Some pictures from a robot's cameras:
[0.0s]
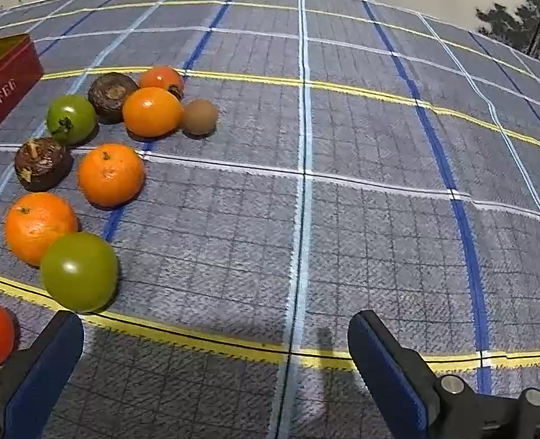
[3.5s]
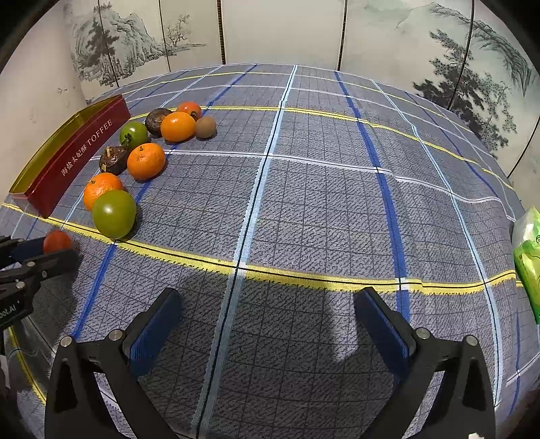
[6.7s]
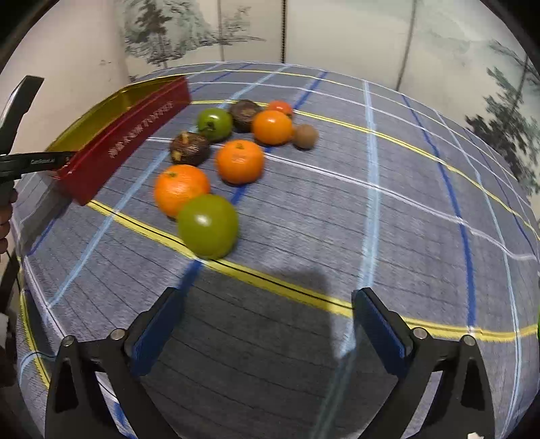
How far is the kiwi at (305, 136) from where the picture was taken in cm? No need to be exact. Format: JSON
{"estimate_cm": 18}
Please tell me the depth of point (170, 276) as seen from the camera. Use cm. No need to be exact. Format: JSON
{"estimate_cm": 12}
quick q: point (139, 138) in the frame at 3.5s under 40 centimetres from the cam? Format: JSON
{"estimate": true}
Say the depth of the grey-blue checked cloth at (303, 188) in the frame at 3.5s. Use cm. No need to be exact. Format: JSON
{"estimate_cm": 16}
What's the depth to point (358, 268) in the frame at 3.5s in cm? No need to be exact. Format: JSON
{"estimate_cm": 12}
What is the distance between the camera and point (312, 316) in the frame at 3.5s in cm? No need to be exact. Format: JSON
{"estimate_cm": 11}
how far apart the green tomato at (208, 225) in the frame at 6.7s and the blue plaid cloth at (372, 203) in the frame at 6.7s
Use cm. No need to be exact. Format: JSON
{"estimate_cm": 13}
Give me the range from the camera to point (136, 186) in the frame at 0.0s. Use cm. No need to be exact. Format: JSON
{"estimate_cm": 18}
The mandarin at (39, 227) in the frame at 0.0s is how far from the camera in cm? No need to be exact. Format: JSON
{"estimate_cm": 14}
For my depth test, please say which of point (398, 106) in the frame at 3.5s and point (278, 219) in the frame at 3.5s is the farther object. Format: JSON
{"estimate": "point (398, 106) in the frame at 3.5s"}
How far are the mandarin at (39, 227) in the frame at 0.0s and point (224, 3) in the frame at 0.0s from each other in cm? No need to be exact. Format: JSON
{"estimate_cm": 41}
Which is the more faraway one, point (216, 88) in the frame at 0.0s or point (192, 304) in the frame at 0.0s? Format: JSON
{"estimate": "point (216, 88) in the frame at 0.0s"}
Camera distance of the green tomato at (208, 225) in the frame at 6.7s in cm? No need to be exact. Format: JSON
{"estimate_cm": 11}
